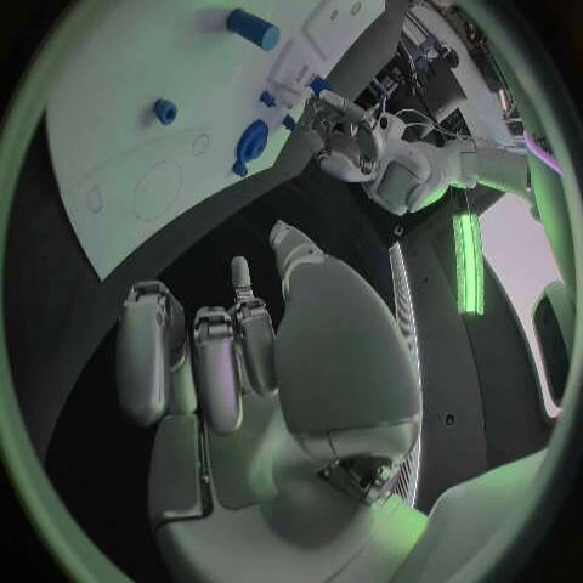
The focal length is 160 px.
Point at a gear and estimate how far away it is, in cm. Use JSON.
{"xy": [253, 142], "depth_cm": 20.3}
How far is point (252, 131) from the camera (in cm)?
18.5
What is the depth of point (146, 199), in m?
0.121
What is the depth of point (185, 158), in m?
0.134
